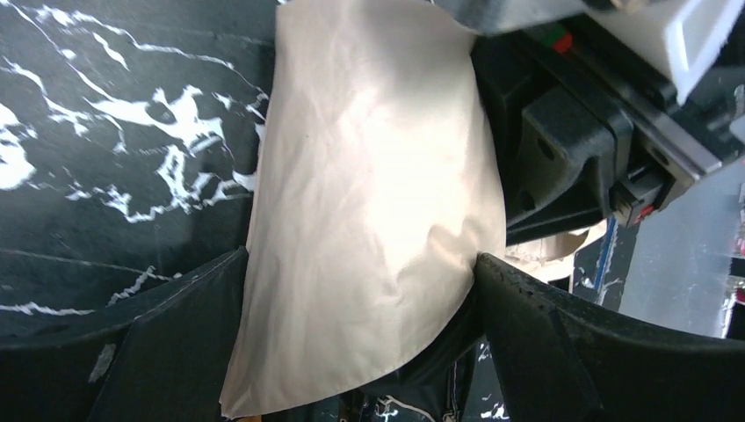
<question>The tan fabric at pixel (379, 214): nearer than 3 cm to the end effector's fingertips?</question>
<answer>nope</answer>
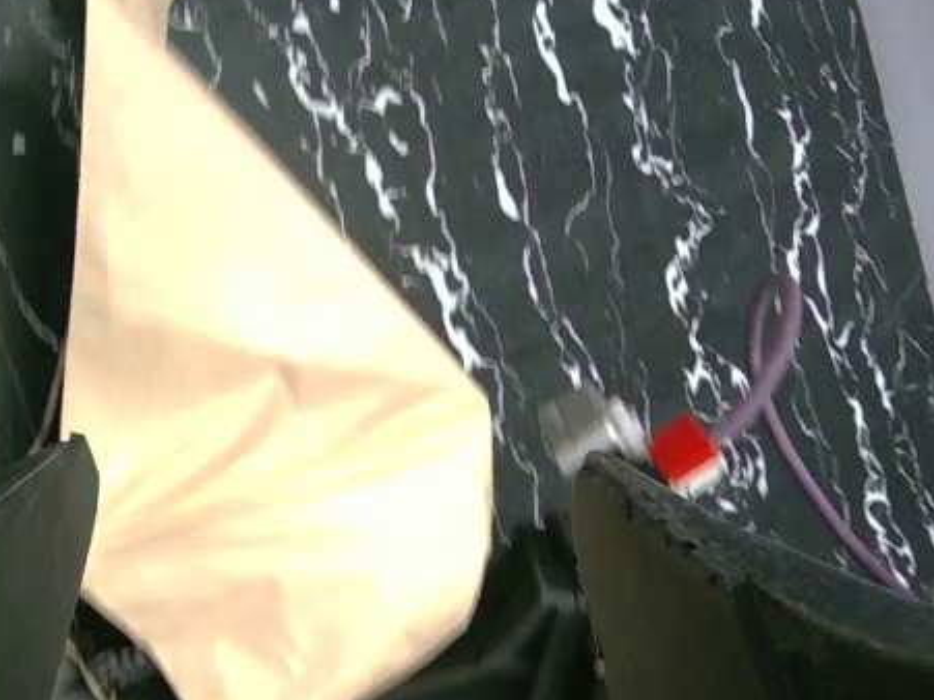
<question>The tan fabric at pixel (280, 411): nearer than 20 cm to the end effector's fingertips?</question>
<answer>yep</answer>
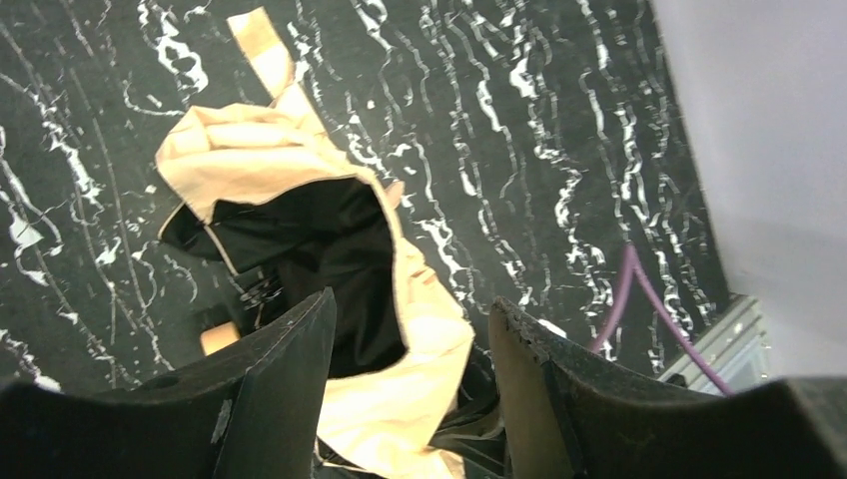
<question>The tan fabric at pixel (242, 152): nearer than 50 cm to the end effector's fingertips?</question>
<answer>yep</answer>
